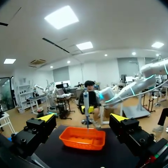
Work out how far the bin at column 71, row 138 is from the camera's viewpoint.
0.47 m
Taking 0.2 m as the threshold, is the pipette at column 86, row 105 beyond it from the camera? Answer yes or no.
Yes
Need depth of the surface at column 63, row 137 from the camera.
0.41 m
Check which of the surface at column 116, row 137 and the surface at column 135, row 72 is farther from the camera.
The surface at column 135, row 72
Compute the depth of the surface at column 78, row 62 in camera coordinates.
4.98 m
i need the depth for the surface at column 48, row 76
5.76 m
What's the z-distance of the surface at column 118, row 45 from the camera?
2.87 m
